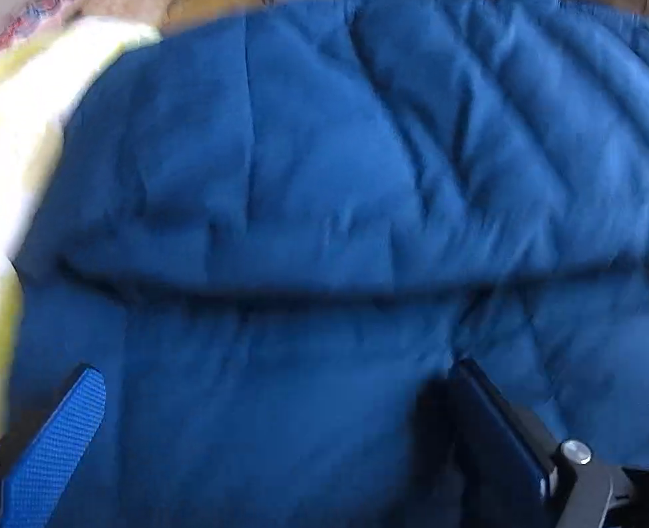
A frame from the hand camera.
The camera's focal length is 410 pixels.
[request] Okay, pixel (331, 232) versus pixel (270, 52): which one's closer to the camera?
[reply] Pixel (331, 232).
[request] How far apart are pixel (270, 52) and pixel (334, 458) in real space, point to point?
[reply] Roughly 167 mm.
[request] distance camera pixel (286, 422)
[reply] Roughly 123 mm.
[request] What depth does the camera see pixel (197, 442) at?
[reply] Roughly 121 mm.
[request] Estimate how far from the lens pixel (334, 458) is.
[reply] Roughly 115 mm.
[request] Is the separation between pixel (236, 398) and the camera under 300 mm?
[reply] Yes.
